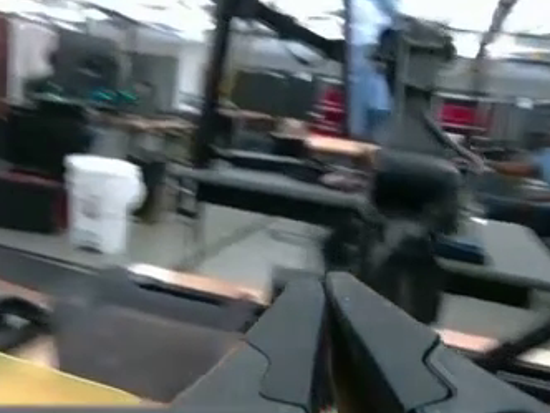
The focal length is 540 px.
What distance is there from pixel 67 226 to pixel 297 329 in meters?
4.258

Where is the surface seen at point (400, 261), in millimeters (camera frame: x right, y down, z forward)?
(90, 39, 385)

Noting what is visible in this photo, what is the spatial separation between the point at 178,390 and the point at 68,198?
3710 mm

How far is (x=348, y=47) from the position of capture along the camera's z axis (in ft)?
3.338

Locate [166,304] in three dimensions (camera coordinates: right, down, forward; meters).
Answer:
(-0.135, 0.121, 0.669)

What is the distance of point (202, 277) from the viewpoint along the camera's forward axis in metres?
0.887

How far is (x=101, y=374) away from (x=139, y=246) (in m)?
3.557

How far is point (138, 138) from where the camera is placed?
15.242 feet

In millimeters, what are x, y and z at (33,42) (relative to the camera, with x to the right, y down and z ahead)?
(-2102, -1430, 4640)

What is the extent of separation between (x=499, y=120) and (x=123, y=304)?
4265 millimetres

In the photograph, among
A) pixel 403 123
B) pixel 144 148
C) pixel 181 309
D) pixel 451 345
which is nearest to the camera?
pixel 403 123

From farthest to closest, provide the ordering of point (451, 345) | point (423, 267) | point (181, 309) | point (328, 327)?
point (451, 345)
point (181, 309)
point (423, 267)
point (328, 327)

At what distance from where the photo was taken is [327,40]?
1289 mm

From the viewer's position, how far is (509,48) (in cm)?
433.5

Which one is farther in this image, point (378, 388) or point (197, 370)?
point (197, 370)

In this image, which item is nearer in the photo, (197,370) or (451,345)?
(197,370)

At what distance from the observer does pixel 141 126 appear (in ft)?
15.148

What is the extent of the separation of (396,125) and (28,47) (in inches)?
193.60

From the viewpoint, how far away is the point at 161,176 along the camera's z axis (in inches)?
166.90

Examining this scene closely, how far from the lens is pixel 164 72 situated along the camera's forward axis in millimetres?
4739

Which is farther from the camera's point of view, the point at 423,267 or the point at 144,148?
the point at 144,148

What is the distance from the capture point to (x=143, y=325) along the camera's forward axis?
1.693ft

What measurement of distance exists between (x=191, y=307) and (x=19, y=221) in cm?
378.8
